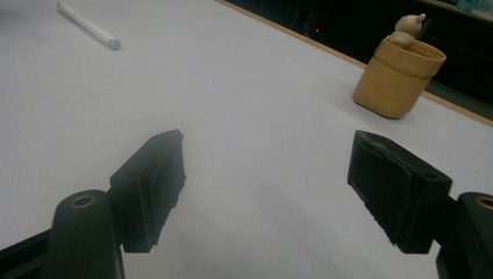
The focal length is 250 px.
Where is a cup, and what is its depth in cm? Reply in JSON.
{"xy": [399, 78], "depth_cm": 27.4}
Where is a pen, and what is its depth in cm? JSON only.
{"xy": [90, 23], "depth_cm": 32.0}
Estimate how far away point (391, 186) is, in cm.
7.7
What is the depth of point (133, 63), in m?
0.286
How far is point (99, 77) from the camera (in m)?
0.252
